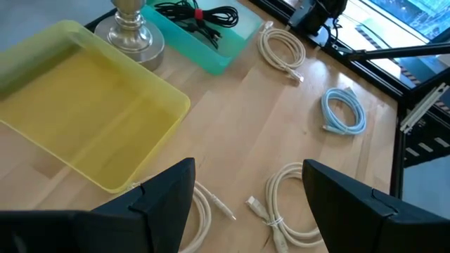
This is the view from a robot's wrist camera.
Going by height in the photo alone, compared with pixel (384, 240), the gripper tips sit higher.
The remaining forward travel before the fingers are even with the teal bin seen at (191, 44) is 40.3 centimetres.
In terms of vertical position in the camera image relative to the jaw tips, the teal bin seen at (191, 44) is further up.
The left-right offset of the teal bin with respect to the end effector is 8.5 centimetres to the left.
